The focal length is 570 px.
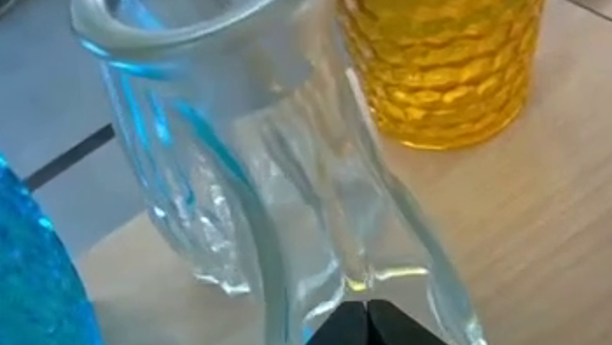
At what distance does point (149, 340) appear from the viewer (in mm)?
188

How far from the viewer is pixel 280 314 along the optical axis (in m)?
0.163

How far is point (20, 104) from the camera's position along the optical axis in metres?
2.022

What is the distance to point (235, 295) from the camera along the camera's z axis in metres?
0.189

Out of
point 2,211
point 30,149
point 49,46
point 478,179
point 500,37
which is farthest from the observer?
point 49,46

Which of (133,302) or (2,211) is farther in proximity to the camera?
(133,302)

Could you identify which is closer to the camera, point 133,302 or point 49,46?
point 133,302

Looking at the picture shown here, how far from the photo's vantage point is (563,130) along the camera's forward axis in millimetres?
195

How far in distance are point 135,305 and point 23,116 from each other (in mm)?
2001

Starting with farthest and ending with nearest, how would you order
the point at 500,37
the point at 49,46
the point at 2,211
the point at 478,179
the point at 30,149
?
the point at 49,46, the point at 30,149, the point at 478,179, the point at 500,37, the point at 2,211

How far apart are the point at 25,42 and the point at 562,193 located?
2461 millimetres

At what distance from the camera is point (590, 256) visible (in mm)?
164

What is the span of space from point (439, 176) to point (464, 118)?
2.1 cm

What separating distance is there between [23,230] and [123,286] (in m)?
0.057

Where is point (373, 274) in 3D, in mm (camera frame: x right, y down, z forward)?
(20, 31, 169)

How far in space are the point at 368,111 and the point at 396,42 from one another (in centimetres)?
5.2

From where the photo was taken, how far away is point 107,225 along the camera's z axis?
1542 millimetres

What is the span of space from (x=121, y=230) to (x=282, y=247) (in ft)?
0.289

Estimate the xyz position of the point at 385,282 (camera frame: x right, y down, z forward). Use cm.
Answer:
(2.4, 3.3, 16.8)

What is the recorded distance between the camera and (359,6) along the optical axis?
0.555 feet

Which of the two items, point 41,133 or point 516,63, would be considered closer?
point 516,63

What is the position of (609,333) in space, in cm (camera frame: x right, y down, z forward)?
(8.3, 4.4, 14.9)

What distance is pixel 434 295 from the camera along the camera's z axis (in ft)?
0.544
